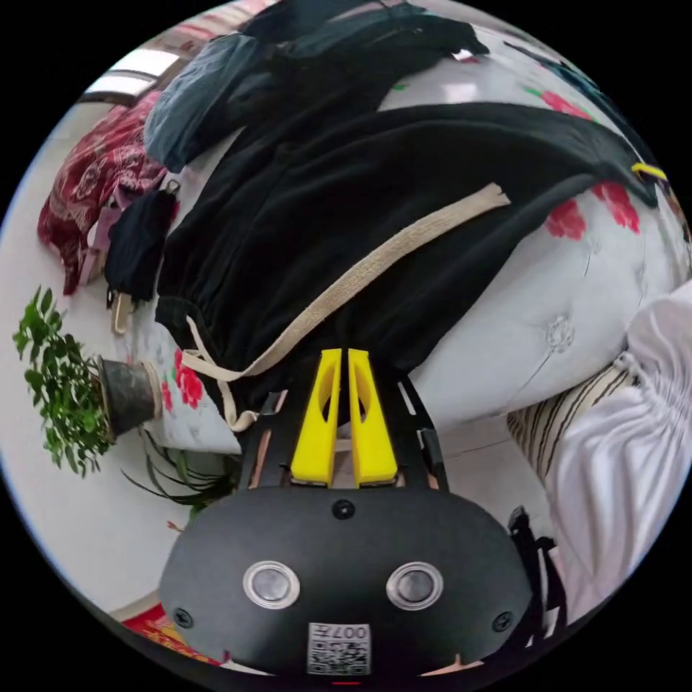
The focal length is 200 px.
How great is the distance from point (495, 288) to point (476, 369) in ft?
0.187

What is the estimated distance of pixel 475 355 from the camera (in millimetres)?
122

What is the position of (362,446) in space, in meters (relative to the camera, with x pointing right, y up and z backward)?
(0.006, -0.035, -0.071)

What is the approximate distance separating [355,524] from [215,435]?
12.66 inches

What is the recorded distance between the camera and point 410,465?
0.064 metres

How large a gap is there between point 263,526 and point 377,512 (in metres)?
0.032

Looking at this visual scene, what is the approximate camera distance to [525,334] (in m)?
0.105

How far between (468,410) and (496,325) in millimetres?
63

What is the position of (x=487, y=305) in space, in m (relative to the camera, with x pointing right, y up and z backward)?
(0.095, 0.032, -0.116)

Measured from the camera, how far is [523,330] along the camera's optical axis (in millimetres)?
106

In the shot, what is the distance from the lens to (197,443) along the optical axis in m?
0.301

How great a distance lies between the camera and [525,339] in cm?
10.5

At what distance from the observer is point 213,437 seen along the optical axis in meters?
0.269

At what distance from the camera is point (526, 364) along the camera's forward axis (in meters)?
0.106

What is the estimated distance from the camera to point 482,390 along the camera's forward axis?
0.397ft

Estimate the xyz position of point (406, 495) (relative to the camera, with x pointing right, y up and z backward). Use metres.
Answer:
(0.017, -0.041, -0.049)

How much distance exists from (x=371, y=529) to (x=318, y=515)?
1.5cm

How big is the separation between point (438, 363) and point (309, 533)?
0.126 meters
